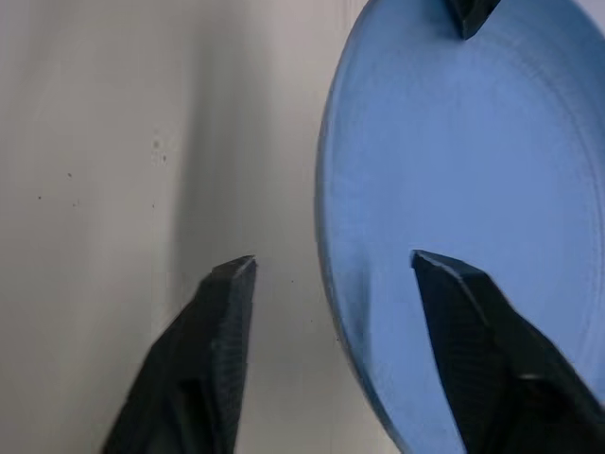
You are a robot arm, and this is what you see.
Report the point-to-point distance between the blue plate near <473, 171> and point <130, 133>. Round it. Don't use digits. fifteen centimetres
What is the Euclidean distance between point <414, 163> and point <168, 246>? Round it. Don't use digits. eleven centimetres
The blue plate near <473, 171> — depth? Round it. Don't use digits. fifteen centimetres
